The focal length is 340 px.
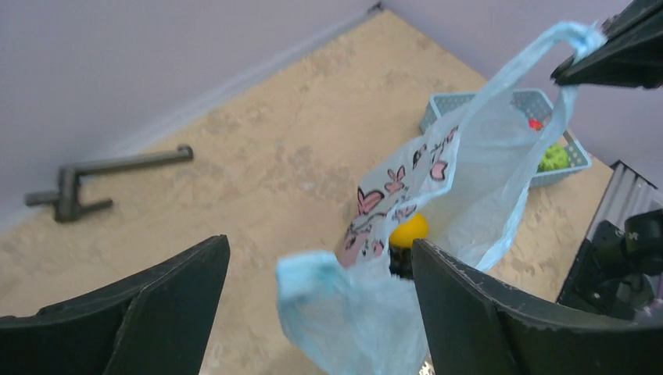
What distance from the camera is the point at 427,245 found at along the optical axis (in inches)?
5.25

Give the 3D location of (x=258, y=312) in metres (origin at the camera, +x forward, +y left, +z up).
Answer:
(0.486, 0.114, -0.178)

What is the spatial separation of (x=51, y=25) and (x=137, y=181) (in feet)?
0.78

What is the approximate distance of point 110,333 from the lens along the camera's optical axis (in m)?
0.07

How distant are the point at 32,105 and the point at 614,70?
64.0 centimetres

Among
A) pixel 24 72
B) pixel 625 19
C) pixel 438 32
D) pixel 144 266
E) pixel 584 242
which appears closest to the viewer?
pixel 625 19

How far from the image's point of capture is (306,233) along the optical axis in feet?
1.84

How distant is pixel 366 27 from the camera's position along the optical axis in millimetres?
861

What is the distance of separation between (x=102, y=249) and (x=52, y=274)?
0.06 m

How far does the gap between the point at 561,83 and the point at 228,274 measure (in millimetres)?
470

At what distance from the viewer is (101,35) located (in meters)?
0.43

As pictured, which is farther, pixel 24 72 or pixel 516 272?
pixel 516 272

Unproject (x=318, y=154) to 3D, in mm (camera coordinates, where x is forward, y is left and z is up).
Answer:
(641, 35, 69)

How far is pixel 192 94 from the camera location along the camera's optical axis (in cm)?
62.7

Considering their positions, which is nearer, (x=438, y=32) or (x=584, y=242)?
(x=584, y=242)

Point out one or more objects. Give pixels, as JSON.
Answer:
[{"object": "yellow lemon", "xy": [409, 228]}]

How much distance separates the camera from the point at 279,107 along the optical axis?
2.228ft

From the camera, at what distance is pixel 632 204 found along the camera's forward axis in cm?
73.1
